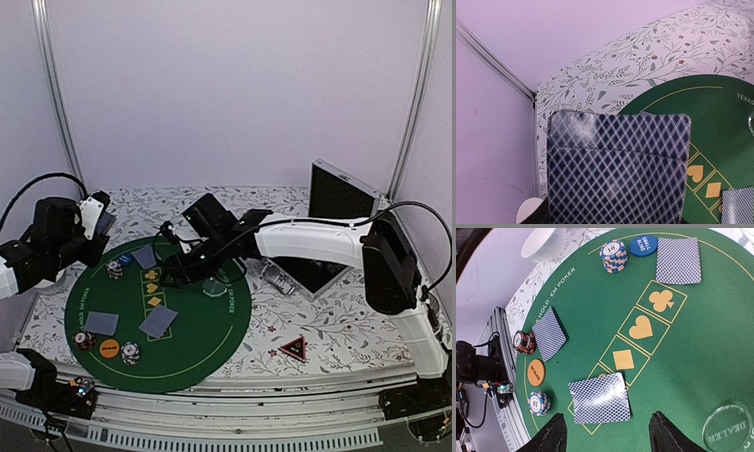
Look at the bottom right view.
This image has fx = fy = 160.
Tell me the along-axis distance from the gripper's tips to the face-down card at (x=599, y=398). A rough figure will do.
9 centimeters
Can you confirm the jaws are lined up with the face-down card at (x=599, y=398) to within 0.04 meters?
no
